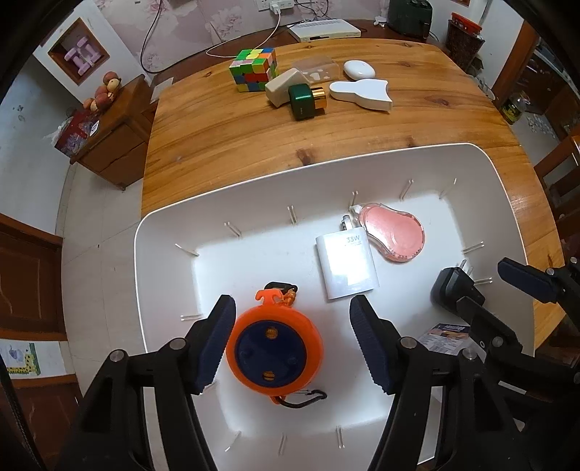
From the camera, the spot at <189, 79> is more distant than the spot at <224, 210> by 15.2 centimeters.
The vector from the spot at <364, 182> to the spot at <296, 108> has a length of 14.0 centimeters.
The spot at <296, 108> sits deeper in the scene than the spot at <143, 380>, by 17.4 centimeters.
For the spot at <284, 194> versus the spot at <217, 263>, closer to the camera is the spot at <284, 194>.
